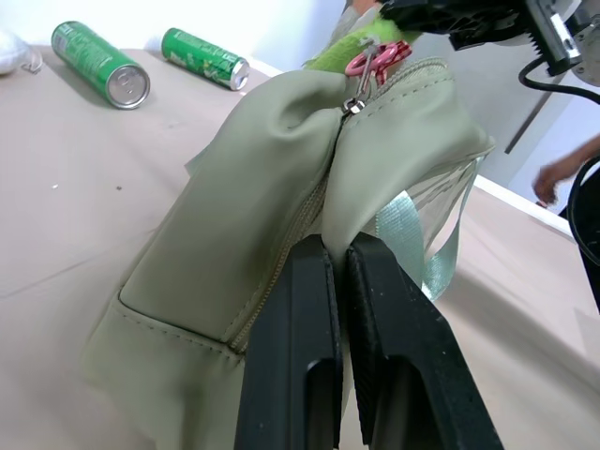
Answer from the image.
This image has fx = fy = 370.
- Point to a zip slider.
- (352, 105)
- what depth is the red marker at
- I'd need a view that shows the red marker, and this one doesn't.
